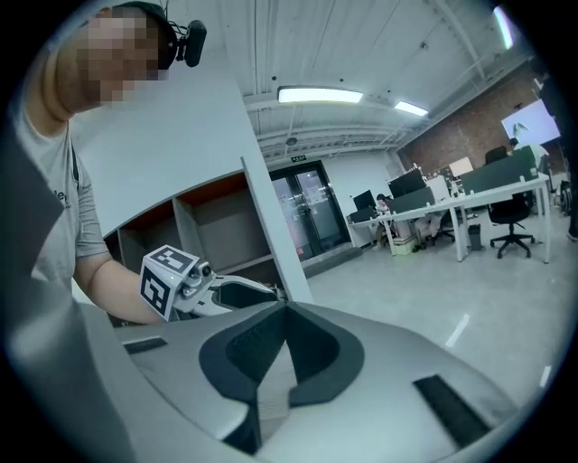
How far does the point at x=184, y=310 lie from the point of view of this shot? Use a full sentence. The distance from the camera to the point at x=184, y=310 is 0.13 metres.
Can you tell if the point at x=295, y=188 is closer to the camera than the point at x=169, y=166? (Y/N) N
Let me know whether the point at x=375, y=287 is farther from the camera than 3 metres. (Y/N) N
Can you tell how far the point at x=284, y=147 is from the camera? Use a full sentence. Seen from the camera, the point at x=284, y=147 lies at a depth of 2.52 metres.
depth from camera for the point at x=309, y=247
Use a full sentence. Looking through the camera, the point at x=309, y=247 is about 3.04 metres away.
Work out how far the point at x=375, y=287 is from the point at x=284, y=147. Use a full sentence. The real-world distance between the point at x=375, y=287 and the point at x=284, y=147 is approximately 2.86 metres.
